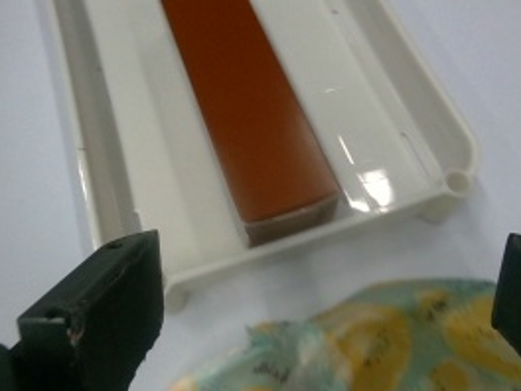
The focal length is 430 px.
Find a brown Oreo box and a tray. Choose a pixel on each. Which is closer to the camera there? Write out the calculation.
Brown Oreo box: at (269, 155), depth: about 20.4 cm
Tray: at (391, 131), depth: about 28.0 cm
Compare the depths: 20.4 < 28.0
Answer: brown Oreo box
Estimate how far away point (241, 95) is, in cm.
21.6
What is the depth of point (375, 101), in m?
0.288
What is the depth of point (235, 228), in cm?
25.0
